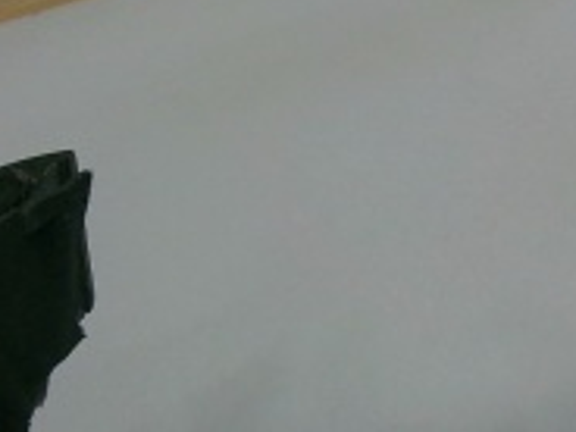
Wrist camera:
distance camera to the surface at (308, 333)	21.7 centimetres.
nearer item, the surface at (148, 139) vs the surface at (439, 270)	The surface at (439, 270).
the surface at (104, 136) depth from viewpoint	30.7 centimetres.
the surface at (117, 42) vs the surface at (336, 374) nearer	The surface at (336, 374).
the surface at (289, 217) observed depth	25.7 centimetres.
